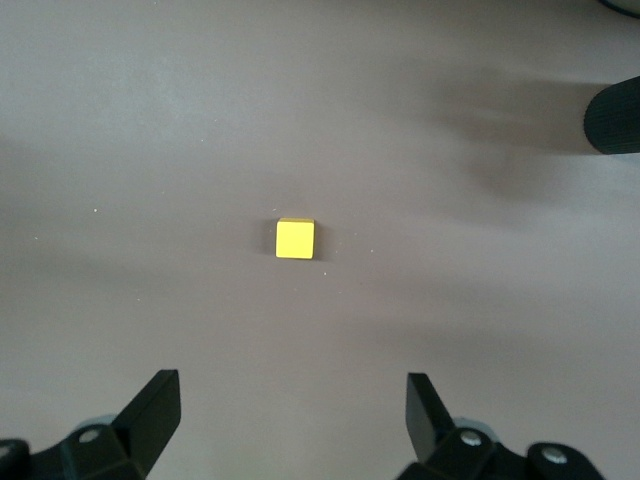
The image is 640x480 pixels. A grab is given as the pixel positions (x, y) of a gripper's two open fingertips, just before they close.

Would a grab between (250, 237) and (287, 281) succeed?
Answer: No

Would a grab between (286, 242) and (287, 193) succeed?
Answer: No

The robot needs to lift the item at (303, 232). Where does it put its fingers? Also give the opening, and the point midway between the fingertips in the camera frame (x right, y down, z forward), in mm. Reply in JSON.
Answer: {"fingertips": [[272, 235], [320, 237]], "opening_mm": 69, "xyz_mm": [-37, -7, 557]}

